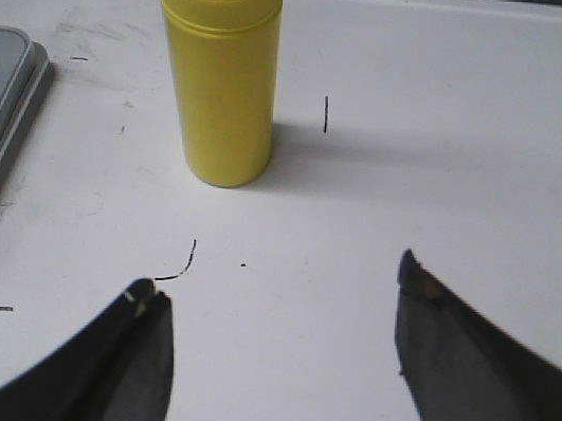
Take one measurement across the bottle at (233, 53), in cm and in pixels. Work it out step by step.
Physical size ≈ 5.7 cm
Opposite edges: (171, 61), (277, 48)
Size in pixels = √((277 − 171)² + (61 − 48)²) = 107 px
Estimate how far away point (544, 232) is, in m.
0.366
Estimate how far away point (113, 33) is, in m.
0.456
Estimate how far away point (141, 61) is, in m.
0.438
